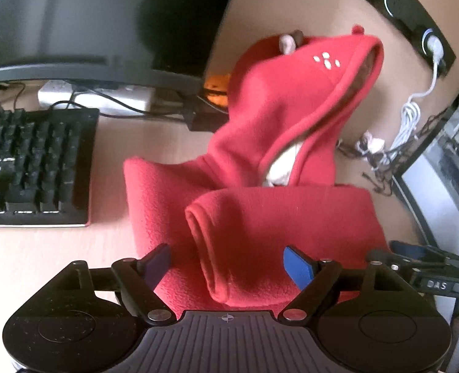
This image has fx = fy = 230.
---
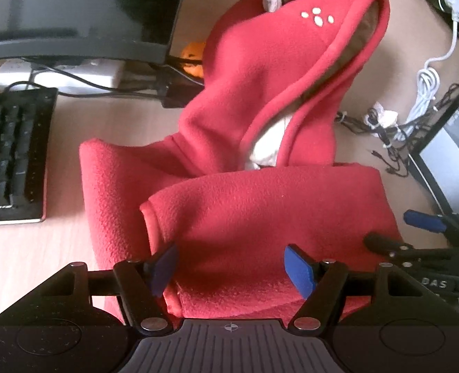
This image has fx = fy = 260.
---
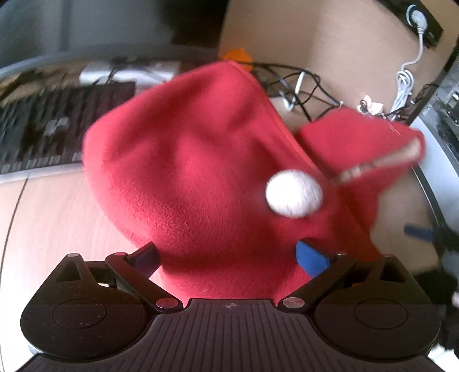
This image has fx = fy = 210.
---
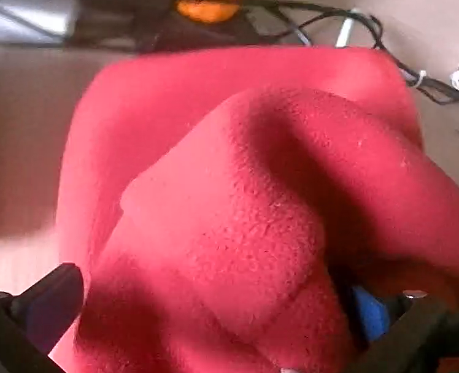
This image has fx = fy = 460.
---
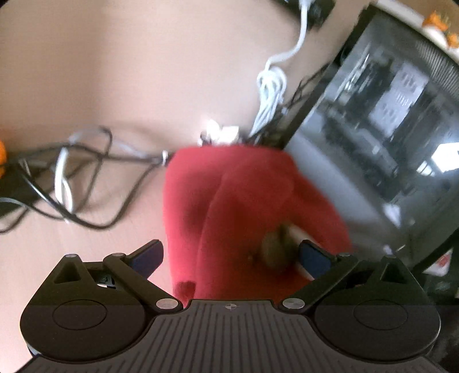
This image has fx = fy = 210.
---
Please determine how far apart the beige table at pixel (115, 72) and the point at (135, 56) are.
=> 26 millimetres
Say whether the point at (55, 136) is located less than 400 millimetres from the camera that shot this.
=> Yes
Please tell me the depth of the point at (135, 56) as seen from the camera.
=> 163 millimetres
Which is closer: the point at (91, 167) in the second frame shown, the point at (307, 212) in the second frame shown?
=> The point at (91, 167) in the second frame shown
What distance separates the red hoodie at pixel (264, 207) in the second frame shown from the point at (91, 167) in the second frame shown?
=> 120 millimetres
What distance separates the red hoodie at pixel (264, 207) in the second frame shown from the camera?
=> 175 millimetres
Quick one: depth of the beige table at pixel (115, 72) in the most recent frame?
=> 161 millimetres
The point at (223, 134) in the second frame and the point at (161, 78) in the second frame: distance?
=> 122 millimetres
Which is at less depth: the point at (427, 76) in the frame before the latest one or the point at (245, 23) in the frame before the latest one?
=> The point at (245, 23) in the frame before the latest one
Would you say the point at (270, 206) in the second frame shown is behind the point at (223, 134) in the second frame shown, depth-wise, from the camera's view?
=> No
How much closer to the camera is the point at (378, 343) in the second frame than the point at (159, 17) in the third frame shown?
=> 109 millimetres
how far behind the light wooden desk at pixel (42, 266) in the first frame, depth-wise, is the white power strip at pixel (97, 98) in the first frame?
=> 112 millimetres
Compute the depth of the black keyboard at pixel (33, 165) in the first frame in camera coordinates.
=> 141 millimetres
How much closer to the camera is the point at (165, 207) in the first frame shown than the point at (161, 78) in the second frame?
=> 121 millimetres
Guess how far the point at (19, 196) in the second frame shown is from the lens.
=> 133 millimetres
